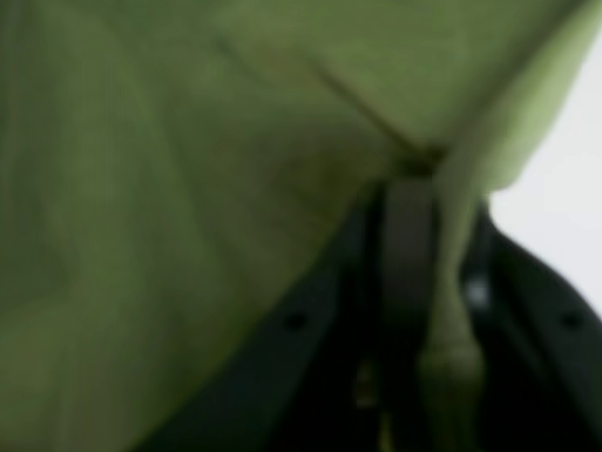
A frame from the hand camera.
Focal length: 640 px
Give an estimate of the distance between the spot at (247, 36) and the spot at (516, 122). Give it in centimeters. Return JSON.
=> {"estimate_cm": 6}
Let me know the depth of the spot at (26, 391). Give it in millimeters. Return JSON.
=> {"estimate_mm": 177}
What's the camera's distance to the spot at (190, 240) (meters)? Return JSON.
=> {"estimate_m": 0.16}
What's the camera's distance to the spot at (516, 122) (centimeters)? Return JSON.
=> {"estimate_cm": 12}
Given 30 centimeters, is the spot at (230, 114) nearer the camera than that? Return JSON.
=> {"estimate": true}
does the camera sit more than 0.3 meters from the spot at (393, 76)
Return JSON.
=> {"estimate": false}
